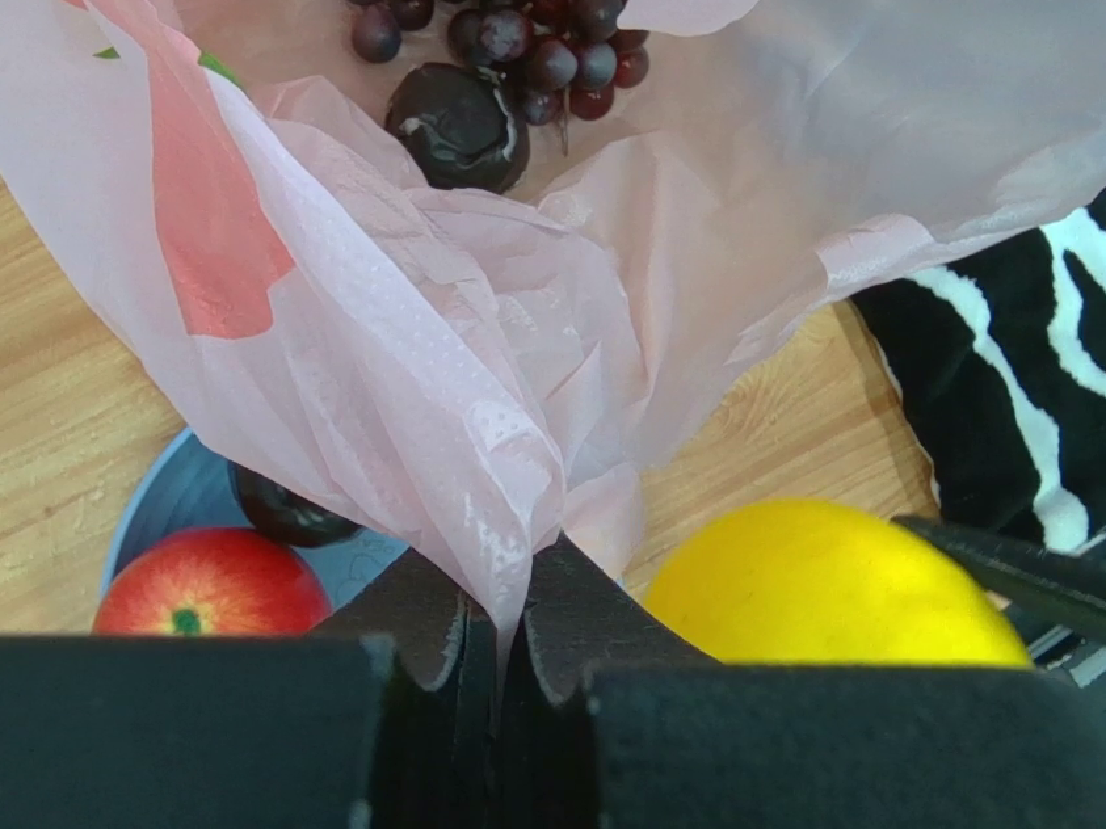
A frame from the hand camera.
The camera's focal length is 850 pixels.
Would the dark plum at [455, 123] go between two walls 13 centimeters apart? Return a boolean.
True

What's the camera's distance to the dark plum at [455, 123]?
Approximately 31.9 centimeters.

